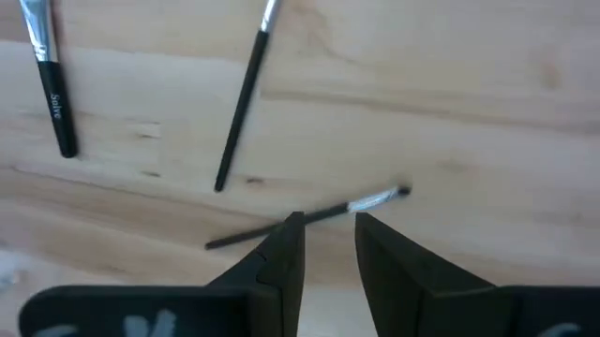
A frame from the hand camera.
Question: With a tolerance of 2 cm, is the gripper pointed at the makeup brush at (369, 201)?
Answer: No.

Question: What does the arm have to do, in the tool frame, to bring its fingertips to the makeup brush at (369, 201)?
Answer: 3.1 cm right, then 2.6 cm down, then 6.9 cm forward.

